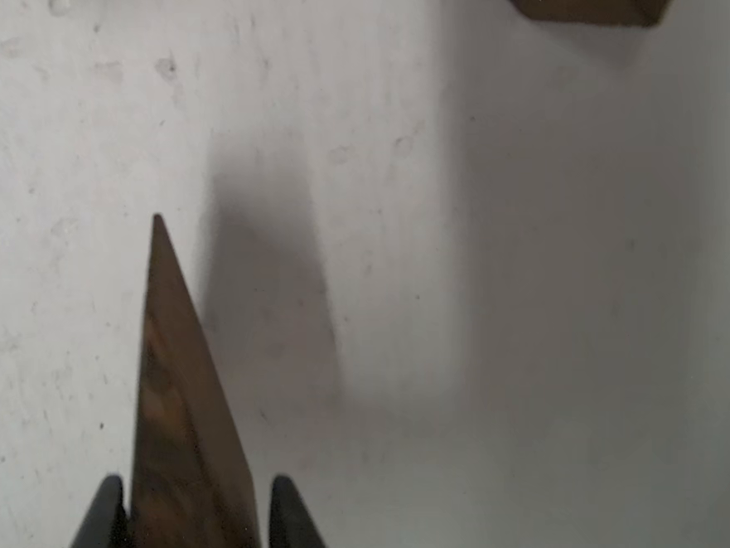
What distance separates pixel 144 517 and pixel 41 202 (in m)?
0.06

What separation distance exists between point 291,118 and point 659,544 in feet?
0.55

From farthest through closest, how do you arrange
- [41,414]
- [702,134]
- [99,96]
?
[702,134] → [41,414] → [99,96]

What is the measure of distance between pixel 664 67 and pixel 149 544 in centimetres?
13.1

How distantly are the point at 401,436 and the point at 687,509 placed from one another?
0.316ft

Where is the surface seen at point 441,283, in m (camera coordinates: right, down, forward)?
(0.015, 0.001, 0.138)

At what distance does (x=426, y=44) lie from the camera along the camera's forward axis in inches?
4.42

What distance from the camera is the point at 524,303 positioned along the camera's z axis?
0.489ft

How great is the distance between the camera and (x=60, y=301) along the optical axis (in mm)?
104

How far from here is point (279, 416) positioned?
137 mm

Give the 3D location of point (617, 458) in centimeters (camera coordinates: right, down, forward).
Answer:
(6.2, 4.3, 18.3)

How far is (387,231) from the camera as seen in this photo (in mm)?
127

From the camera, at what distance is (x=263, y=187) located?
0.364 feet

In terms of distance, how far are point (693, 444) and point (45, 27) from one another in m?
0.19

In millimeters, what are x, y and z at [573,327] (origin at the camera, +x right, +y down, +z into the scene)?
(47, 10, 158)

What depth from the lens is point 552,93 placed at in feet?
0.42

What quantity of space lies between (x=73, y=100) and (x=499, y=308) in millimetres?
105

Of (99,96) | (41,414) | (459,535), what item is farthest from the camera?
(459,535)

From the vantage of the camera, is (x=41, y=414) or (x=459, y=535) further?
(x=459, y=535)

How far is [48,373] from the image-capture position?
10.9 cm

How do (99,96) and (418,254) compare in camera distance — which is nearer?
(99,96)

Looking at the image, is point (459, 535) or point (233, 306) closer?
point (233, 306)

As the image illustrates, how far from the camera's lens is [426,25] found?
0.11 meters
